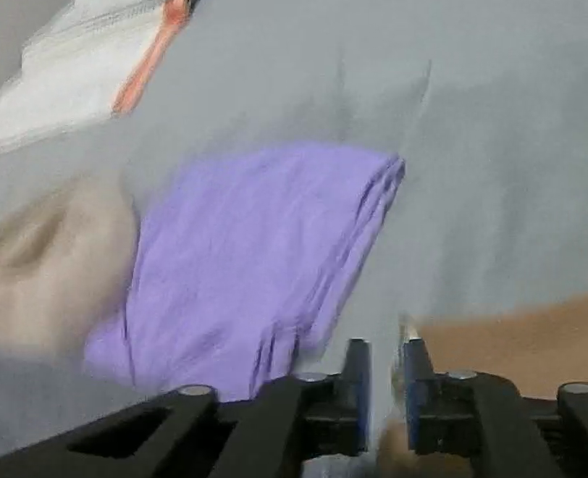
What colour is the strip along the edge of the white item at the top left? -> The strip along its edge is orange.
How much is the distance from the point at (105,336) to the point at (143,162)? I need it in inches. -> 7.7 inches.
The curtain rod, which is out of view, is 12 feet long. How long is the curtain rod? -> The curtain rod is 12 feet long.
What distance separates the point at (437,30) from the point at (11,366)? I need it in inches. -> 16.1 inches.
depth of the grey bed at (544,50) relative to the point at (11,366), how much more
I need it in inches. -> 5.1 inches.
What's the 3D distance the folded purple cloth at (261,260) to the grey bed at (544,50)? I need it in inches. -> 10.7 inches.
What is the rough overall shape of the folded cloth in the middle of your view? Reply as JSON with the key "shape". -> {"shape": "four-sided"}
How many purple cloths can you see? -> Just one
